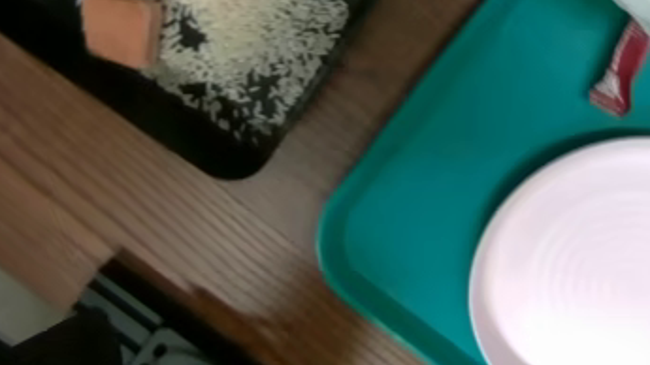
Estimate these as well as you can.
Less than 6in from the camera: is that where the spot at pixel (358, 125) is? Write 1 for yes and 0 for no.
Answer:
0
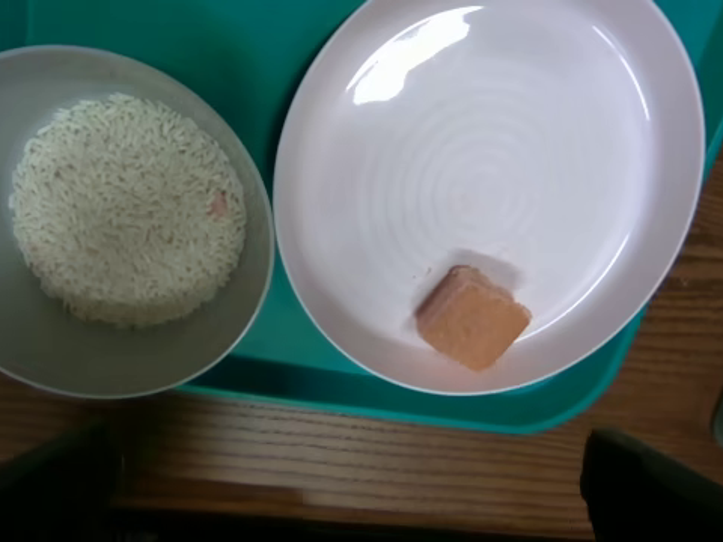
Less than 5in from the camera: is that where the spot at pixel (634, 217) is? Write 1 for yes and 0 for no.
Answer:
0
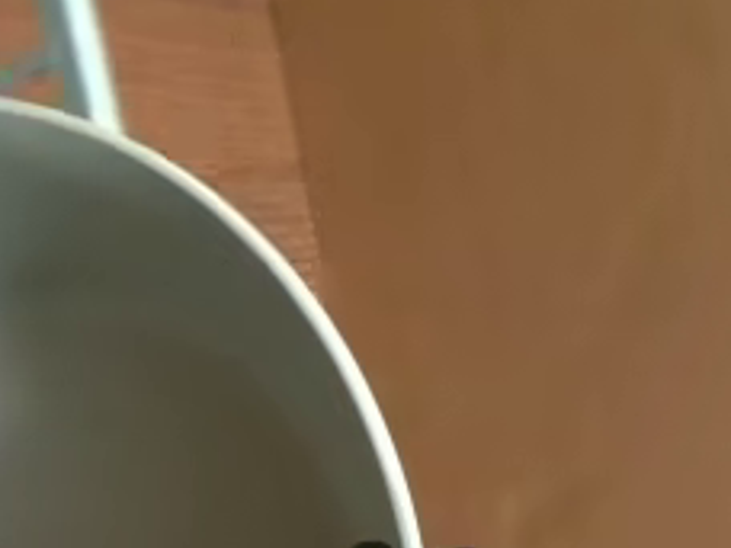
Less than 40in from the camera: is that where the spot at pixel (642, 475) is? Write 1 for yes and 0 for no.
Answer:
1
